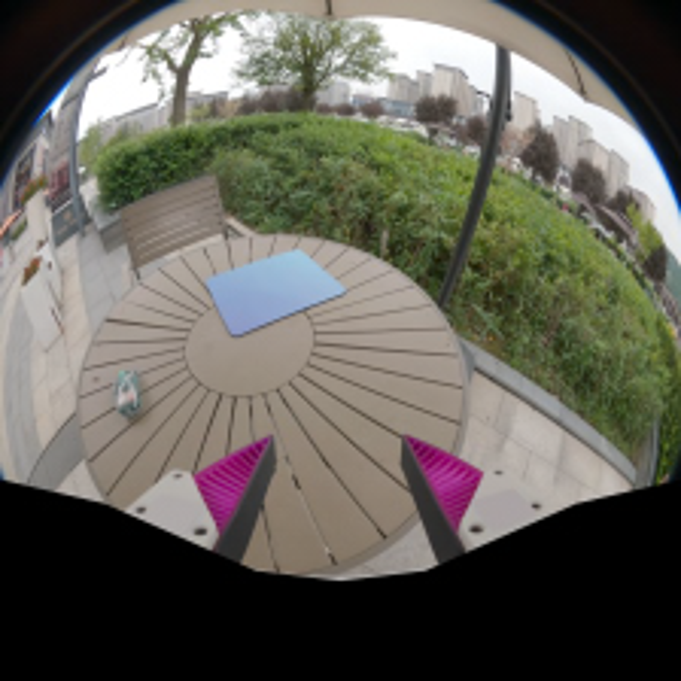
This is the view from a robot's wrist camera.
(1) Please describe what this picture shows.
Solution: A gripper with magenta-lined fingers is positioned over a round slatted outdoor table holding a flat blue rectangular item and a small teal and white object, with a slatted seat, a hedge, trees and buildings beyond.
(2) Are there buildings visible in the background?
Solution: Yes, there are buildings visible in the background.
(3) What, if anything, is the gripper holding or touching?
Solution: Nothing.
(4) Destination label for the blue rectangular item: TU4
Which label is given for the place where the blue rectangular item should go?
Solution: The label given is TU4.
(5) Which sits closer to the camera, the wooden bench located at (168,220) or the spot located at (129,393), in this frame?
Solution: the spot located at (129,393)
